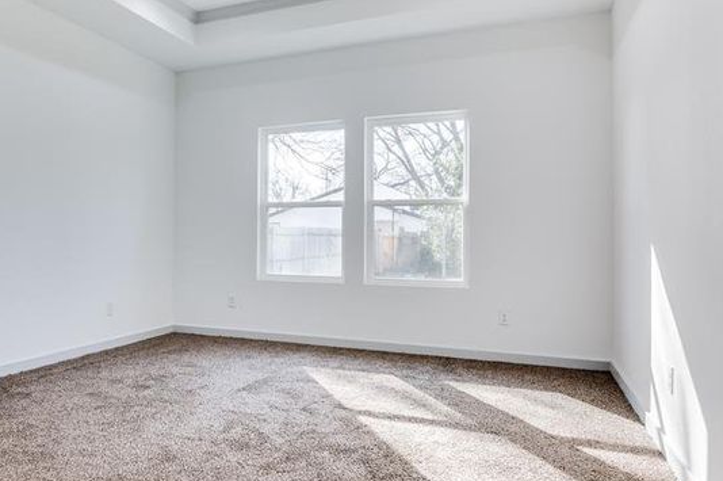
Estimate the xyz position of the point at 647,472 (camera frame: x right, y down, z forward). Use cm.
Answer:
(115, 96, 262)

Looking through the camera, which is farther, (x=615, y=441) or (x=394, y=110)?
(x=394, y=110)

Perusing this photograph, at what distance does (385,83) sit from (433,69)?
406 millimetres

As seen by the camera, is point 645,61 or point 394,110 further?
point 394,110

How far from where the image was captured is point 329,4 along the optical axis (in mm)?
4384

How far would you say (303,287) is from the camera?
5.11 metres

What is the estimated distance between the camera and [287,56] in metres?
5.08

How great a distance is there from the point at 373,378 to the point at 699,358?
2.08 metres

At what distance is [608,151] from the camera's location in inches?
176

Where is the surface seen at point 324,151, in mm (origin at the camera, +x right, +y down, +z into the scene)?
(-370, -819, 5181)

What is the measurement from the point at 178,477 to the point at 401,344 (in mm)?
2874

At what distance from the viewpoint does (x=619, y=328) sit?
13.7 feet

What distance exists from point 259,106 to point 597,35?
9.03ft

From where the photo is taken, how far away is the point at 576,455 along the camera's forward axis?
2.76m

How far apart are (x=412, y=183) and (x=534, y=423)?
2.33 metres

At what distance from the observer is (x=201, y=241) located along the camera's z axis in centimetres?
534

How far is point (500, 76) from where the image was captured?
466 centimetres

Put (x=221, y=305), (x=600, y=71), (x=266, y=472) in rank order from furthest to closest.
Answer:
1. (x=221, y=305)
2. (x=600, y=71)
3. (x=266, y=472)

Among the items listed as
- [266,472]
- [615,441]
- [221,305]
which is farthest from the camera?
[221,305]

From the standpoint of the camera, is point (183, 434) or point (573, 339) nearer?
point (183, 434)

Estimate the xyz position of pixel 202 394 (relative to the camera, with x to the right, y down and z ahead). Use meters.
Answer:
(-0.98, 0.94, 3.35)

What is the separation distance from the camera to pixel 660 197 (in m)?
2.94

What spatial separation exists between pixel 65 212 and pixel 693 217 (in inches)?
152
